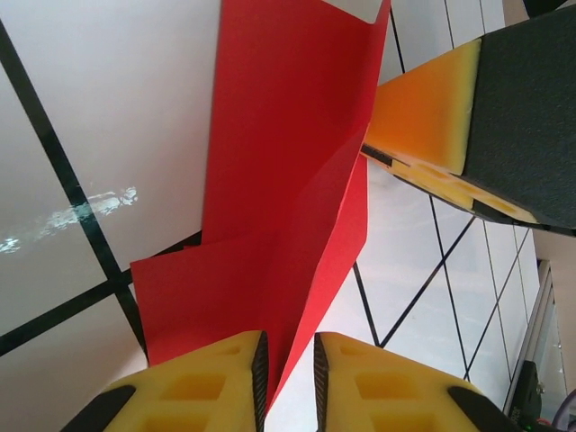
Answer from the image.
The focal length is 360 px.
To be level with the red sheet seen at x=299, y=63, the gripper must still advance 8.7 cm.
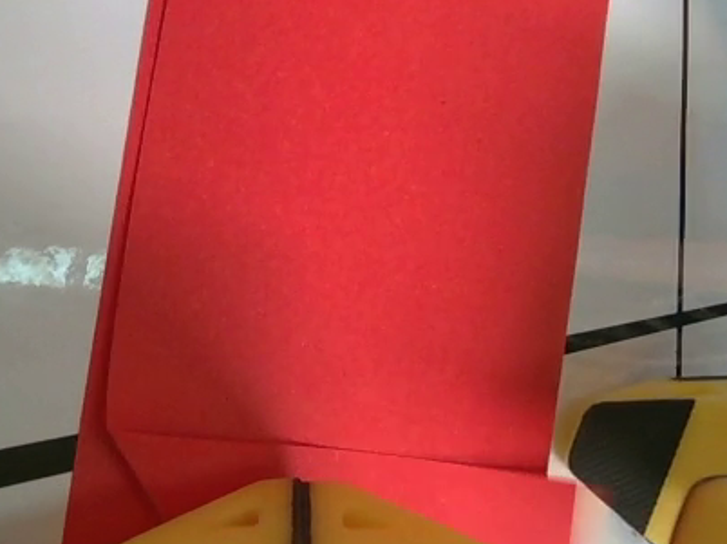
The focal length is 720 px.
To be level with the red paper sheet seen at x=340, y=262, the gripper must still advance 2.1 cm.
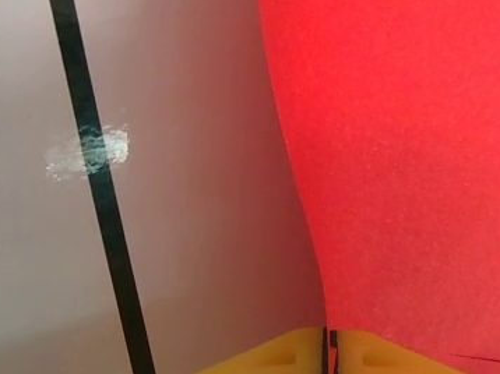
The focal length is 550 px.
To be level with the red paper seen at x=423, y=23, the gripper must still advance 6.9 cm.
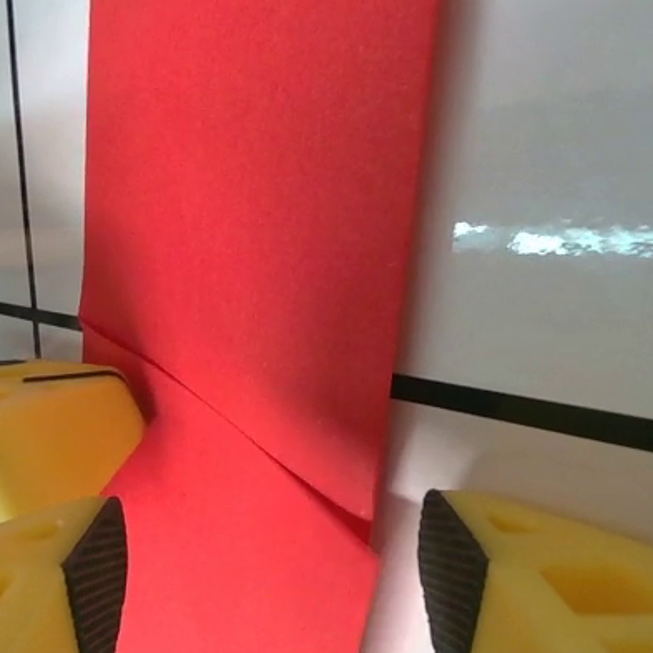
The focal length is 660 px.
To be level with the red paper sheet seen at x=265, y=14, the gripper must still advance 5.0 cm.
